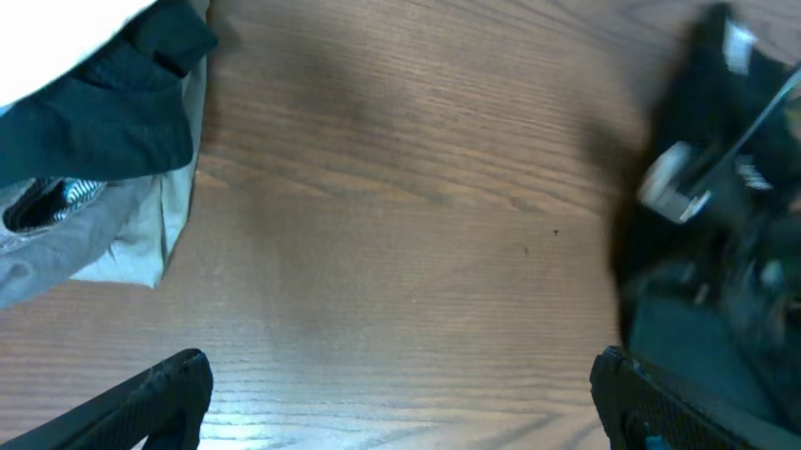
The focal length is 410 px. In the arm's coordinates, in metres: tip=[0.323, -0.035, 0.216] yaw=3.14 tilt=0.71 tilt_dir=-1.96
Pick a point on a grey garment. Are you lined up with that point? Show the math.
Grey garment: pixel (43, 261)
Spot straight below the gripper: (308, 324)
Gap right in the image ≈ -0.144 m
Gap up in the image ≈ 0.034 m
Image right, in the arm's axes = (cos(yaw), sin(yaw)) = (cos(3.14), sin(3.14)) = (-1.000, 0.002)
Image up, in the arm's axes = (-sin(yaw), cos(yaw)) = (-0.002, -1.000)
Move = gap right × image right + gap up × image up = -0.144 × (-1.000, 0.002) + 0.034 × (-0.002, -1.000) = (0.144, -0.034) m
New position = tip + move = (0.323, -0.035) + (0.144, -0.034) = (0.467, -0.069) m
Length of the move = √(0.144² + (-0.034)²) = 0.148 m
Lined up (within 0.02 m)? 0.148 ≥ 0.02, so no
